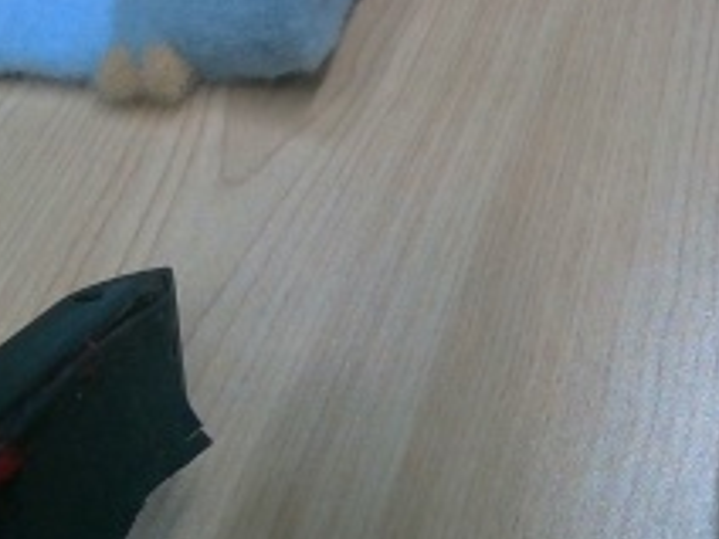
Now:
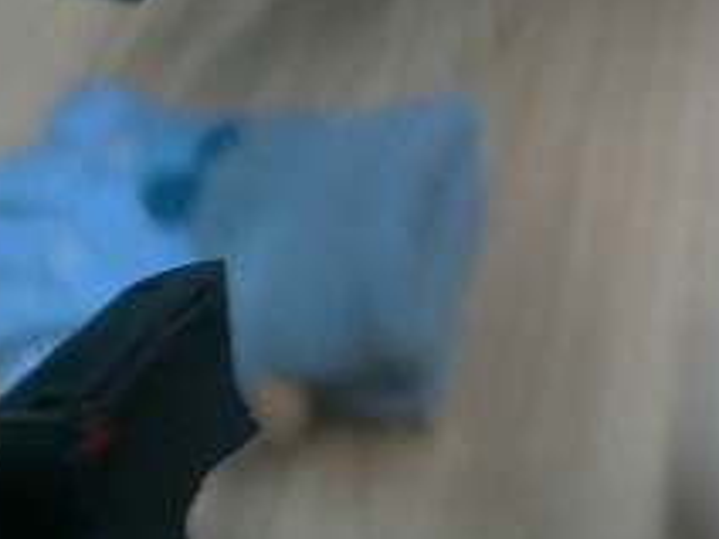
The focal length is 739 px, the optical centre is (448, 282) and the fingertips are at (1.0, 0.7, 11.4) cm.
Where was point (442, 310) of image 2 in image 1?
[340, 22]
